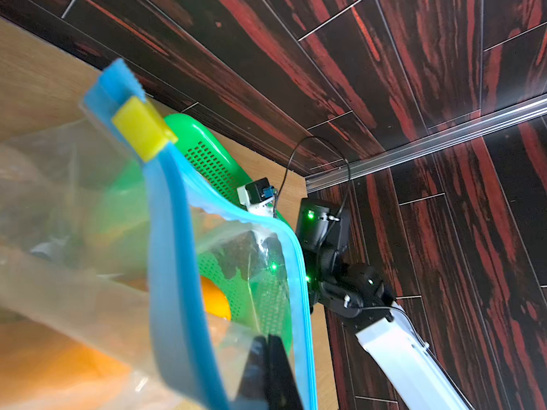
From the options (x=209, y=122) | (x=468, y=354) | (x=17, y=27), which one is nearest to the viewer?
(x=17, y=27)

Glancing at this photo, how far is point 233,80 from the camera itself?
46.3 centimetres

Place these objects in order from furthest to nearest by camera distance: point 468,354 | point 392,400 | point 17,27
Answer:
point 392,400, point 468,354, point 17,27

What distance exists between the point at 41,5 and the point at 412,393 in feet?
2.028

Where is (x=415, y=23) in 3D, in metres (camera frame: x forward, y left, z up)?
(0.398, -0.205, 0.248)

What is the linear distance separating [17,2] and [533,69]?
82.8 cm

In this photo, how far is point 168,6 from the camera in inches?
12.78

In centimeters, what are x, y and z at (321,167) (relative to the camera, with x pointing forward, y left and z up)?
(88.2, -15.2, 11.3)

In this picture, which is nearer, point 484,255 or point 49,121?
point 49,121

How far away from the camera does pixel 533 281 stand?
60.5 cm

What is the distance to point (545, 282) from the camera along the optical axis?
594mm

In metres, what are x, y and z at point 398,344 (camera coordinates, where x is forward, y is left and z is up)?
(0.340, -0.148, -0.156)

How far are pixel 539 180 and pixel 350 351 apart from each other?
0.597 metres

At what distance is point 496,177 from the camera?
67.0 cm

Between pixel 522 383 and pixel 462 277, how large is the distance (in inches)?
8.19

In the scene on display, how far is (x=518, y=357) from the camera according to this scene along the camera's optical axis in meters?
0.599

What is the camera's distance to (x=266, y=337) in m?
0.094

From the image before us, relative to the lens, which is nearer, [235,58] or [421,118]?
[235,58]

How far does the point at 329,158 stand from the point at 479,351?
0.549 metres

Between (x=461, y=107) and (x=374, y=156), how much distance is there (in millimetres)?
240

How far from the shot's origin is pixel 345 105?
1.882 ft

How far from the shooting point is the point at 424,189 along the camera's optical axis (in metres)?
0.753

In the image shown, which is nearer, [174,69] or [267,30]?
[267,30]
